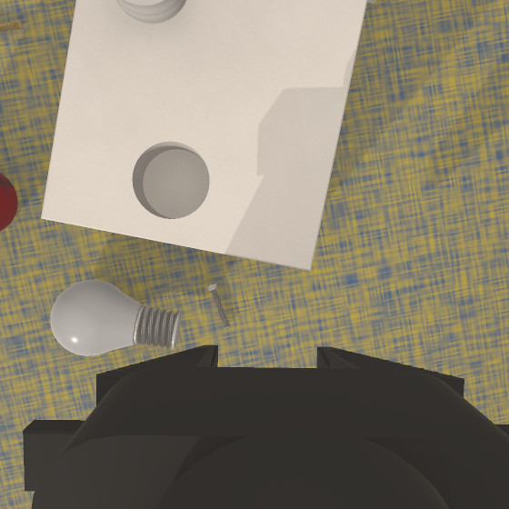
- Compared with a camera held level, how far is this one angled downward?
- 85 deg
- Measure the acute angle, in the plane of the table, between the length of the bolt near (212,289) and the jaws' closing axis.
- 68 deg
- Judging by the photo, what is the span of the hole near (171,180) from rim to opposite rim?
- 24 mm
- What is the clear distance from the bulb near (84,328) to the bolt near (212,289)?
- 16 mm
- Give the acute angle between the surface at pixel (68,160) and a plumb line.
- 90 deg
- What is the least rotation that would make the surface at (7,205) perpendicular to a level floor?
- 12 deg
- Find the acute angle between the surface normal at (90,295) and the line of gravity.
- 48 deg
